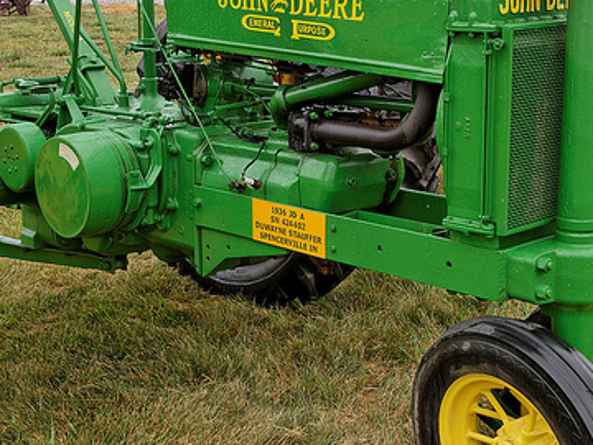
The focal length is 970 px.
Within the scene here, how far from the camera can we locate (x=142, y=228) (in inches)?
139

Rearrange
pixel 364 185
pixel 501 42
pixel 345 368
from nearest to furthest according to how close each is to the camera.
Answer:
pixel 501 42 → pixel 364 185 → pixel 345 368

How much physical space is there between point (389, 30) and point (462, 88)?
31 centimetres

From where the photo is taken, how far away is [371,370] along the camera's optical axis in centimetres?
377

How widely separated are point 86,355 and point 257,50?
1476mm

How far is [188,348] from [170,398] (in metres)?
0.42

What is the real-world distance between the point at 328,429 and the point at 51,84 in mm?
1915

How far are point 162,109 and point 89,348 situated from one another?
1048 mm

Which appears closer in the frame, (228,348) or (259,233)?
(259,233)

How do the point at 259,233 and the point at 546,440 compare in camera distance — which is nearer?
the point at 546,440

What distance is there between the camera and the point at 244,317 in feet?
14.0

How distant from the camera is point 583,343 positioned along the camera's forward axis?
263 centimetres

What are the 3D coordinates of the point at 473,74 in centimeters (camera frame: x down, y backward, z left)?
(-38, -254, -46)

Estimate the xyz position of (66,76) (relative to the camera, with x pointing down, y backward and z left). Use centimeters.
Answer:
(-59, -383, 92)

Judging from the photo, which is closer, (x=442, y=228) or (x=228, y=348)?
(x=442, y=228)

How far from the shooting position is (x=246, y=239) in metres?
3.32

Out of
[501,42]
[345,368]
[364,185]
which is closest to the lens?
[501,42]

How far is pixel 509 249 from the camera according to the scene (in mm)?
2650

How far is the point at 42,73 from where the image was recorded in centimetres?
1066

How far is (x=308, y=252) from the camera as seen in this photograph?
10.1ft

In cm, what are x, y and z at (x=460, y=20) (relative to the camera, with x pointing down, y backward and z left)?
(-53, -255, -43)

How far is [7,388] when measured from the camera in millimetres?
3497

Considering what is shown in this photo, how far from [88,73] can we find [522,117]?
1914 mm
